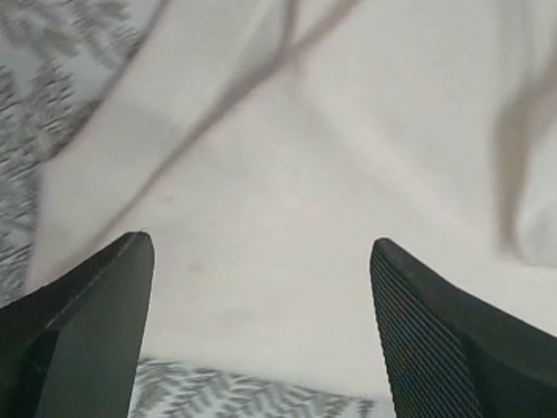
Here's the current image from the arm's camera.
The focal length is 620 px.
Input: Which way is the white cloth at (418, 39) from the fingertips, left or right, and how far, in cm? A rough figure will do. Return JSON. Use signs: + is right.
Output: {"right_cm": 6}
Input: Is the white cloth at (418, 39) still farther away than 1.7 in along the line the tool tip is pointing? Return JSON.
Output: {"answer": true}
